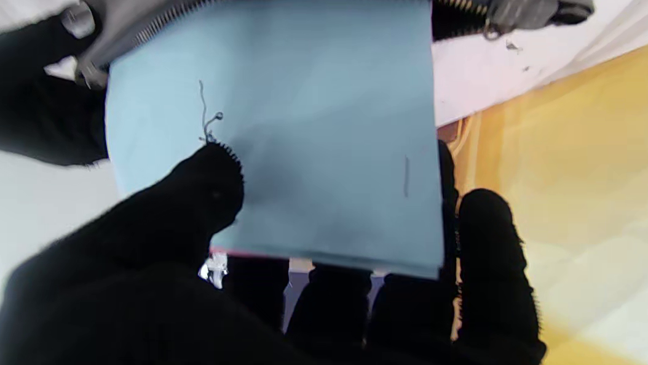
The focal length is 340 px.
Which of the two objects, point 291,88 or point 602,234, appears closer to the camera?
point 291,88

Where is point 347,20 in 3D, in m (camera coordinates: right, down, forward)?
(0.009, -0.061, 0.125)

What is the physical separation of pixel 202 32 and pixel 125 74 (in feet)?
0.188

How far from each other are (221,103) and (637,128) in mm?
437

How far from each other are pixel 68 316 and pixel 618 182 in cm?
46.5

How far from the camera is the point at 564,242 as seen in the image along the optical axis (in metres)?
0.384

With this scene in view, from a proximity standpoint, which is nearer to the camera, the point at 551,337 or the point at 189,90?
the point at 189,90

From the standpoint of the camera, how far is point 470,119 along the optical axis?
1.795 feet

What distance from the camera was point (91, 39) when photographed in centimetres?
16.5

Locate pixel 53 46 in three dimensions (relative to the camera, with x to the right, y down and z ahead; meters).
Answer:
(-0.134, -0.067, 0.157)

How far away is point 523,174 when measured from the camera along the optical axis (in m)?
0.448

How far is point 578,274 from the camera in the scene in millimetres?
365

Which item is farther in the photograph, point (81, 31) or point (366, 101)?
point (81, 31)

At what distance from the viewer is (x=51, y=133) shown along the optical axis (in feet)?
0.593

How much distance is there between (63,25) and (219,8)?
0.273ft

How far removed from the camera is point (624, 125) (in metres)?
0.372

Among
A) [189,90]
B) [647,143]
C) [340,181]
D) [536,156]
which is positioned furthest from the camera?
[536,156]

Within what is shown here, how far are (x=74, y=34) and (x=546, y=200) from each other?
477 millimetres

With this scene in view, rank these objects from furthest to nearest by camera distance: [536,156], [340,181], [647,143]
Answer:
1. [536,156]
2. [647,143]
3. [340,181]

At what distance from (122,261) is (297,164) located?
0.069m

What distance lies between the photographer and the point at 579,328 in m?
0.351

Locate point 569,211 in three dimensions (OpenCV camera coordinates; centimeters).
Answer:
(27.7, 3.2, 39.0)

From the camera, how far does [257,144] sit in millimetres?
125
